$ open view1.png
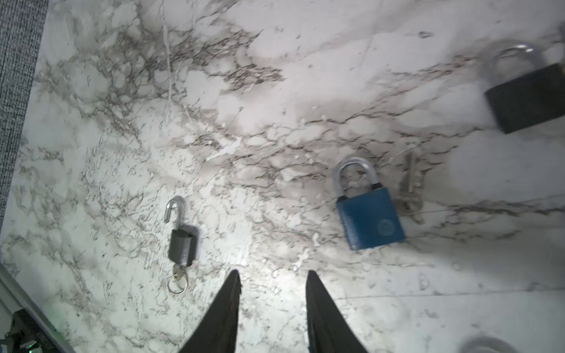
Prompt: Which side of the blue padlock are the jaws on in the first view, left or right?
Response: Left.

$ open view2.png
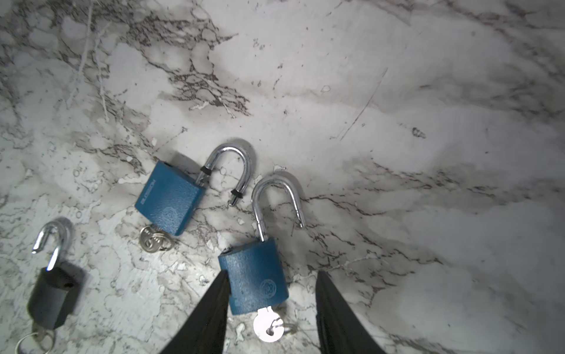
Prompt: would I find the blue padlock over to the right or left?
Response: Left.

